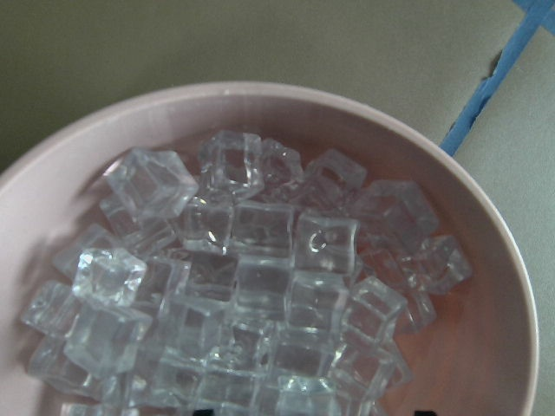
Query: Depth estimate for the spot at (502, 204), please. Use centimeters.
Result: about 23.7 cm
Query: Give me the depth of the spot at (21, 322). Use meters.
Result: about 0.160 m
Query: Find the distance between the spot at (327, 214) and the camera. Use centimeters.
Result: about 16.5 cm
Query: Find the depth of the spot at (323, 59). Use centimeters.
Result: about 21.0 cm
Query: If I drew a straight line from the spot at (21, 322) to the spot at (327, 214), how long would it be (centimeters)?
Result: about 13.0 cm
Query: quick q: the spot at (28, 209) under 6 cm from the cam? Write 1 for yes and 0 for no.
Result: 0
